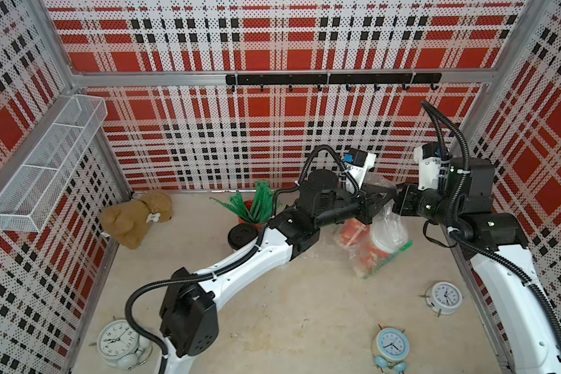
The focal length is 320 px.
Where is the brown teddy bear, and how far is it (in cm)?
(128, 221), 98.5 cm
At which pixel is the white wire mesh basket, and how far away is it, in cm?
(33, 192), 71.6 cm
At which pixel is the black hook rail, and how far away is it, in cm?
(404, 78), 89.3 cm
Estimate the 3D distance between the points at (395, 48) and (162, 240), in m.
0.893
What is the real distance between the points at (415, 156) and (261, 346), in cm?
60.4
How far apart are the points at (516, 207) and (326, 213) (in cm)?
60.6
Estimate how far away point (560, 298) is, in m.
0.741
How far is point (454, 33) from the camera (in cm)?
83.9
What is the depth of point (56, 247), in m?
0.864
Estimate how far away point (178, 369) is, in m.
0.566
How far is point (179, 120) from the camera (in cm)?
104.4
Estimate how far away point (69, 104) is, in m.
0.859
